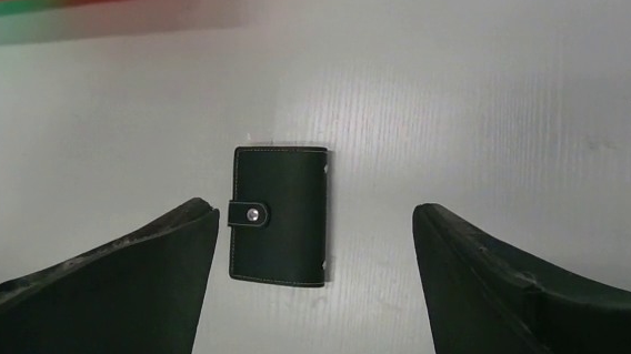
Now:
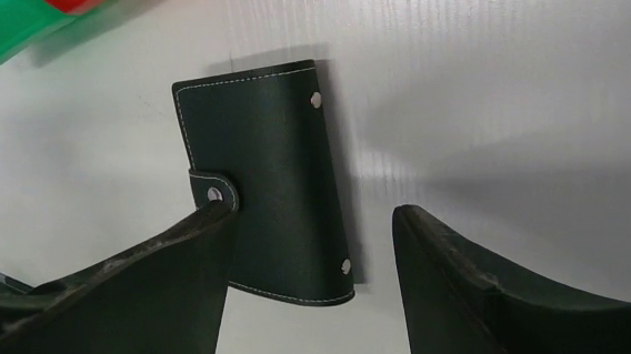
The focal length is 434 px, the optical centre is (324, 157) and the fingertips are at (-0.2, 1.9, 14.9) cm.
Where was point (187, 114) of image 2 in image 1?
[241, 166]
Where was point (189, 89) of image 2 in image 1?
[247, 151]
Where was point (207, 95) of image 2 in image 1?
[258, 156]
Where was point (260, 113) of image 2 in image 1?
[295, 170]
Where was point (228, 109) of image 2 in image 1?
[273, 165]
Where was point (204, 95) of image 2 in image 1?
[256, 156]
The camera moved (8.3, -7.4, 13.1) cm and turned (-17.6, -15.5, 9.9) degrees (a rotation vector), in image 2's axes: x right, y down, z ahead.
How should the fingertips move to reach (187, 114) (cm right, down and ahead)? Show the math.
Same point in image 1: (241, 166)
Lens distortion: small
Corrected for the turn = (241, 166) rotated by (17.6, 15.5, -9.9) degrees = (350, 34)
Shift in x = 350 - 187 = 163 px
Pixels from centre = 350 - 324 = 26 px
Depth = (focal length × move right - pixels from centre × move ahead) / shift = (434 × 8.3 - 26 × 13.1) / 163 = (3602.2 - 340.6) / 163 = 3261.6 / 163 = 20.0 cm
Right of the camera = (x - centre x) × depth / focal length = (187 - 324) × 20.0 / 434 = -6.3 cm
Down from the camera = (y - centre y) × depth / focal length = (114 - 157) × 20.0 / 434 = -2.0 cm
From the fingertips = (right, down, depth) - fingertips = (-6.3, -2.0, 20.0) - (-0.2, 1.9, 14.9) = (-6.1, -3.9, 5.1) cm
Is that point where the fingertips would close? no
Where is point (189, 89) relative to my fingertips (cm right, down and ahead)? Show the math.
Same point in image 1: (247, 151)
Lens distortion: small
Corrected for the turn = (247, 151) rotated by (17.6, 15.5, -9.9) degrees = (353, 17)
Shift in x = 353 - 189 = 164 px
Pixels from centre = 353 - 324 = 29 px
Depth = (focal length × move right - pixels from centre × move ahead) / shift = (434 × 8.3 - 29 × 13.1) / 164 = (3602.2 - 379.9) / 164 = 3222.3 / 164 = 19.6 cm
Right of the camera = (x - centre x) × depth / focal length = (189 - 324) × 19.6 / 434 = -6.1 cm
Down from the camera = (y - centre y) × depth / focal length = (89 - 157) × 19.6 / 434 = -3.1 cm
From the fingertips = (right, down, depth) - fingertips = (-6.1, -3.1, 19.6) - (-0.2, 1.9, 14.9) = (-5.9, -5.0, 4.7) cm
Is that point where the fingertips would close? no
